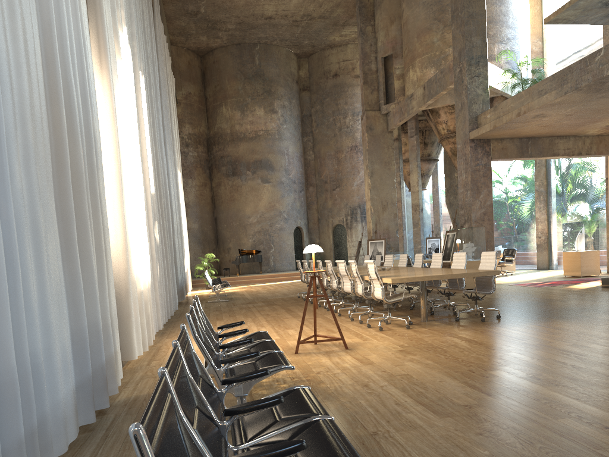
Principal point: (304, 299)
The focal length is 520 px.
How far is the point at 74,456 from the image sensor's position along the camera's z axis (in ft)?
10.9

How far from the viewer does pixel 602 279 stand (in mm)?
11454

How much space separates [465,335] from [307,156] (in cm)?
2324

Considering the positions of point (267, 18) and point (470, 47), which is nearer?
point (470, 47)

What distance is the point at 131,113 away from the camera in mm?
7270

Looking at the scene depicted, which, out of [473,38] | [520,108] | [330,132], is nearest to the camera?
[520,108]

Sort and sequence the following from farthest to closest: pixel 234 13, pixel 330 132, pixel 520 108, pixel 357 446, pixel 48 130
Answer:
1. pixel 330 132
2. pixel 234 13
3. pixel 520 108
4. pixel 48 130
5. pixel 357 446

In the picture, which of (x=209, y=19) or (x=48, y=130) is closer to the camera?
(x=48, y=130)

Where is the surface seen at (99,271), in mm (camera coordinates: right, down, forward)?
(-1728, -238, 4409)

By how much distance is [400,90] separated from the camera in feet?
64.0

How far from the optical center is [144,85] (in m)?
9.11

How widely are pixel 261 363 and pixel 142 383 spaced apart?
190 cm

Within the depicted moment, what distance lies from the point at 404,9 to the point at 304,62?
427 inches

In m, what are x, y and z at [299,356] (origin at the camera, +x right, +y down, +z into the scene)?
(-0.06, 0.66, 6.04)

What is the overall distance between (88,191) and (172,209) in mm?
10505

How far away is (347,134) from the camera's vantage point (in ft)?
88.2

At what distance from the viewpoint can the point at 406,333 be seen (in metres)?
7.15

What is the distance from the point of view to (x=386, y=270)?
9881 mm

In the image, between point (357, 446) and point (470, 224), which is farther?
point (470, 224)

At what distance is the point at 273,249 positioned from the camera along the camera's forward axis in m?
26.4

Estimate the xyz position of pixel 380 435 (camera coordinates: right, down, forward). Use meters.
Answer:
(0.49, 0.86, 3.32)

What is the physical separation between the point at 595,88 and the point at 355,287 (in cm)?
588

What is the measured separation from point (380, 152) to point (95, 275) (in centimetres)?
1786
